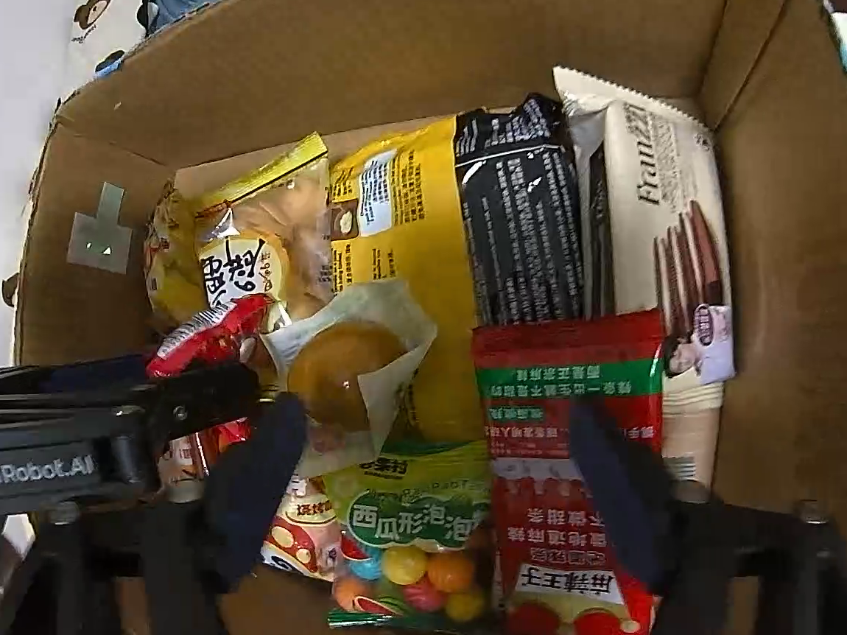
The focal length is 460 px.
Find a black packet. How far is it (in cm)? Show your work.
Position in the image: (522, 228)
Edge pixels: (462, 219), (579, 203)
Apparent span = √((579 - 462)² + (219 - 203)²) = 118 px
Actual span ≈ 4.3 cm
Distance = focal length × actual span / apparent span = 460 × 4.3 / 118 = 16.8 cm
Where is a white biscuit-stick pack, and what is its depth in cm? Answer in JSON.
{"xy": [654, 224], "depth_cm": 14.0}
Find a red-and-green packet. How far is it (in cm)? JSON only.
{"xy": [556, 393], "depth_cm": 13.5}
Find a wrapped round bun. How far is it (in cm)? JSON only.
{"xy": [345, 371], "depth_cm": 16.0}
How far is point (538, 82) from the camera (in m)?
0.187
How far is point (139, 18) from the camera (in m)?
0.814
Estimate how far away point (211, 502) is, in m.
0.070
